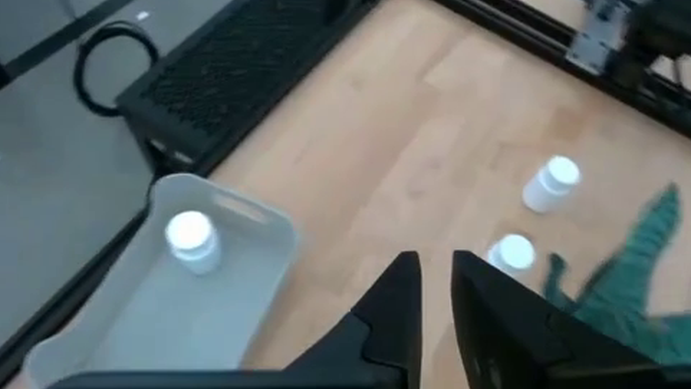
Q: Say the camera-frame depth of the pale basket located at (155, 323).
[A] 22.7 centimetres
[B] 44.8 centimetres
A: [B] 44.8 centimetres
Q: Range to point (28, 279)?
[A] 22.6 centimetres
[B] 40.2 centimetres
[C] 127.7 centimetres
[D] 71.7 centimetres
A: [C] 127.7 centimetres
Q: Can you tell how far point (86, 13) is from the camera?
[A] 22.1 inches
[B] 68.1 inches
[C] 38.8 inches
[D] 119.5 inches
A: [B] 68.1 inches
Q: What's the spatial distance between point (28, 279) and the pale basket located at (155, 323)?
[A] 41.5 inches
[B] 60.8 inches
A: [A] 41.5 inches
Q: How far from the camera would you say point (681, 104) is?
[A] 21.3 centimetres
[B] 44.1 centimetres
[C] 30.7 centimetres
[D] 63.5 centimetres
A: [D] 63.5 centimetres
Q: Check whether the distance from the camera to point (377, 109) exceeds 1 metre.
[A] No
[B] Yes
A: [A] No
